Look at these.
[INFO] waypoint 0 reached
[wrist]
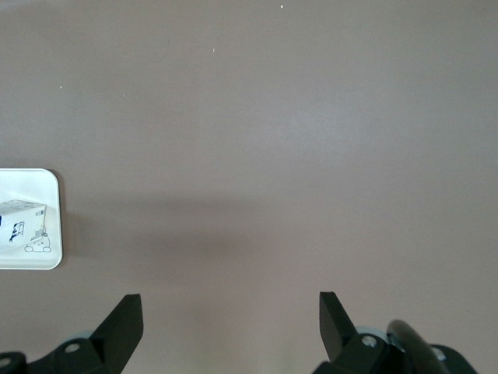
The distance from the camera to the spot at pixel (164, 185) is sixty-three centimetres.
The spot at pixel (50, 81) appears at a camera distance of sixty-two centimetres.
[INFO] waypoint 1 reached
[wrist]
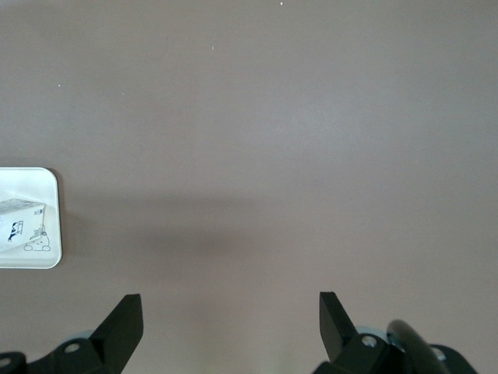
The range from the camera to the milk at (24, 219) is fifty-nine centimetres.
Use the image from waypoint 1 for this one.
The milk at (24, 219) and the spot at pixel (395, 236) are seventy-five centimetres apart.
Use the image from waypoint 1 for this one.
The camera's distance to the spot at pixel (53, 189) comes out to sixty-three centimetres.
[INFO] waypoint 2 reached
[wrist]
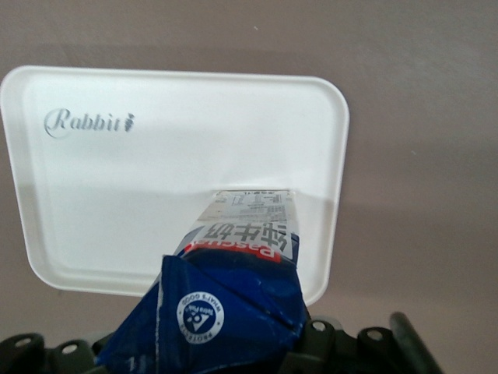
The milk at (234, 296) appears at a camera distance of ten centimetres.
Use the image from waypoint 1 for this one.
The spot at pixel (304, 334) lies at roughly sixty-five centimetres from the camera.
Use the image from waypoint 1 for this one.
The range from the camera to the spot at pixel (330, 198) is sixty-two centimetres.
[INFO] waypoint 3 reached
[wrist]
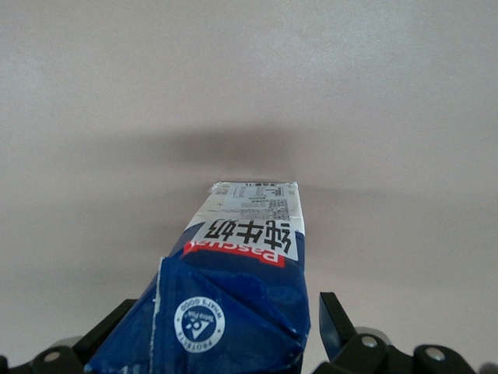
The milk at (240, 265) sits twelve centimetres from the camera.
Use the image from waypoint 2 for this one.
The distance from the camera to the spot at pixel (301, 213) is twenty-eight centimetres.
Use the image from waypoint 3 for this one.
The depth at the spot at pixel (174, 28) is twenty-three centimetres.
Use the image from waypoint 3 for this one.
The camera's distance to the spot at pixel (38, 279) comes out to thirty-two centimetres.
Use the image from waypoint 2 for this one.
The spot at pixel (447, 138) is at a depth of twenty-six centimetres.
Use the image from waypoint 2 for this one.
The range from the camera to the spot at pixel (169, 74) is twenty-six centimetres.
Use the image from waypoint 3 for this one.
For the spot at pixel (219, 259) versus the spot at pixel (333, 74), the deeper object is the spot at pixel (333, 74).
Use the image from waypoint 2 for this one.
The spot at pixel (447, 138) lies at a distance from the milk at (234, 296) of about twenty-five centimetres.
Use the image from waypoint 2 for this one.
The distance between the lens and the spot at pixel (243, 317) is ten centimetres.
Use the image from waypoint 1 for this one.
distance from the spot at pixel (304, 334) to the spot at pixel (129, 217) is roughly forty-five centimetres
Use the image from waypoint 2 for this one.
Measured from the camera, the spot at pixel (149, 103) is twenty-seven centimetres away.
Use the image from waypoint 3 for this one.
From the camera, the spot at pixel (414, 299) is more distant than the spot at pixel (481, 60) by six centimetres.
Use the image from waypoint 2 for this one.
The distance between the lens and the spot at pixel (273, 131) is twenty-seven centimetres.
